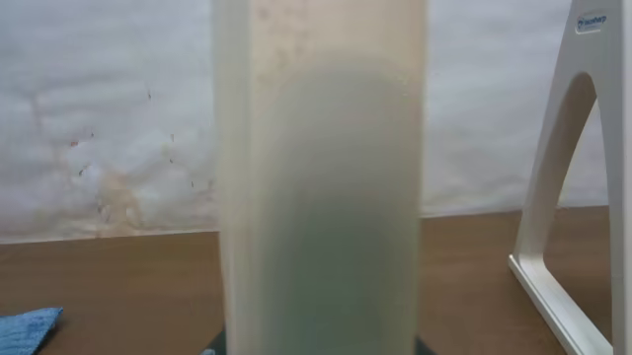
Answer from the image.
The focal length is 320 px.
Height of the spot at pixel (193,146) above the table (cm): 13.1
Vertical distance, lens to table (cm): 22.7
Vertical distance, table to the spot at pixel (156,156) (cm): 12.2
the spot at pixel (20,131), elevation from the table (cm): 17.9
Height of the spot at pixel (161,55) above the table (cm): 25.9
